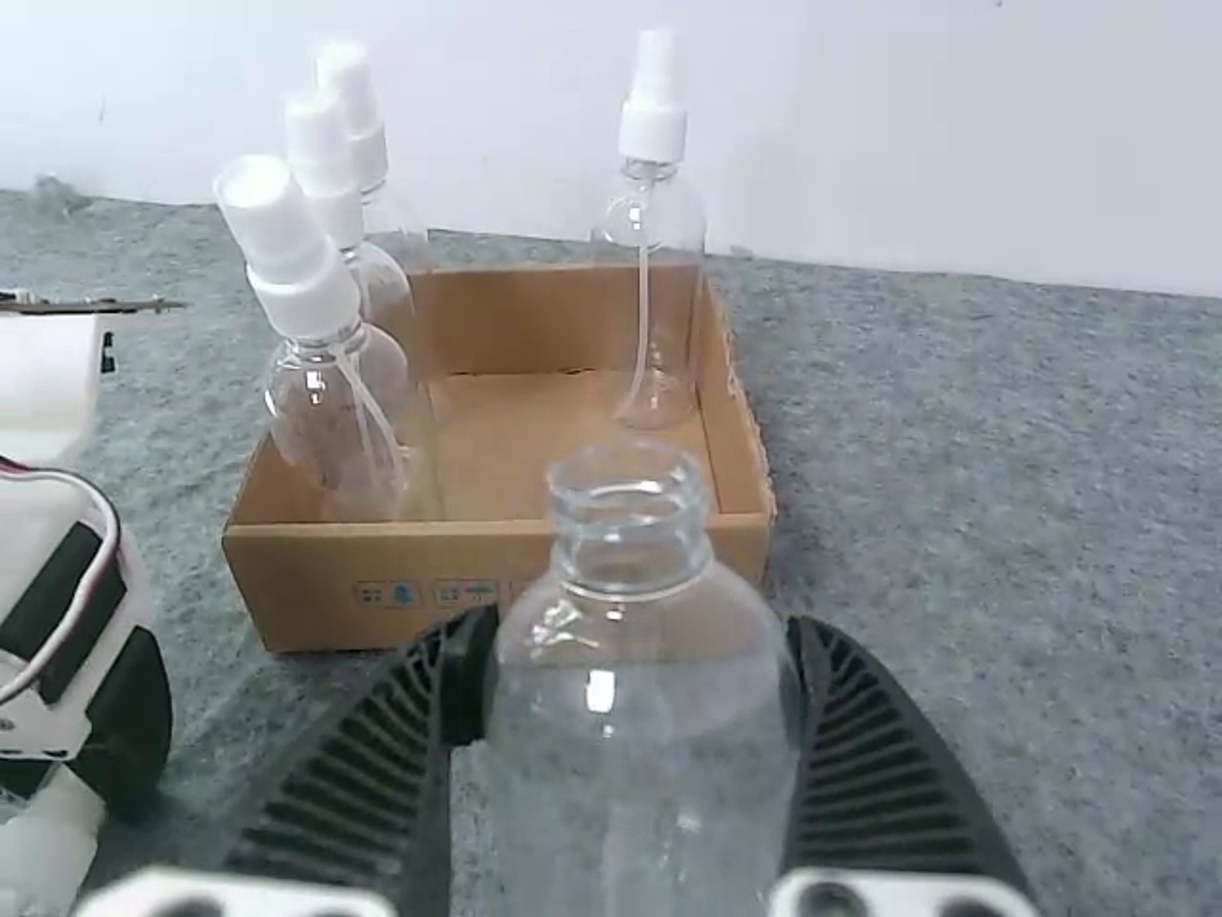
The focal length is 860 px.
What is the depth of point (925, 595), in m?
0.310
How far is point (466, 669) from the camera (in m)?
0.113
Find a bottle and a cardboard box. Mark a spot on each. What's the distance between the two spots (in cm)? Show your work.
Bottle: at (631, 784), depth: about 10.9 cm
Cardboard box: at (527, 339), depth: about 39.2 cm
Offset across the image: about 10.7 cm
Depth offset = 39.2 - 10.9 = 28.3 cm
Straight-line distance = sqrt(offset across the image^2 + depth offset^2) = sqrt(10.7^2 + 28.3^2) = 30.3 cm
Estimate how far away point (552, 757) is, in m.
0.111
